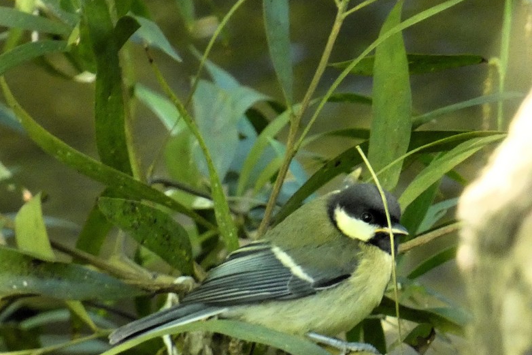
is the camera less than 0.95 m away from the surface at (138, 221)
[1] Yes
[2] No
1
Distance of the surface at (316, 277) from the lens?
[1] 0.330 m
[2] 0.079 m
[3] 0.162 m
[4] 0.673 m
4
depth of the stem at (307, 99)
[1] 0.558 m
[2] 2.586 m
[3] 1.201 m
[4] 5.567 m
1
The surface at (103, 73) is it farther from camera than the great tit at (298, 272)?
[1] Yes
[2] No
2
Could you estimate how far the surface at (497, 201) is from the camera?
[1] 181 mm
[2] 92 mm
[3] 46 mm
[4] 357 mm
4
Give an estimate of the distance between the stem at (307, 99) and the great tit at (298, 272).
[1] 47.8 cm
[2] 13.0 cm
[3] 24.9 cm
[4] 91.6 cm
2
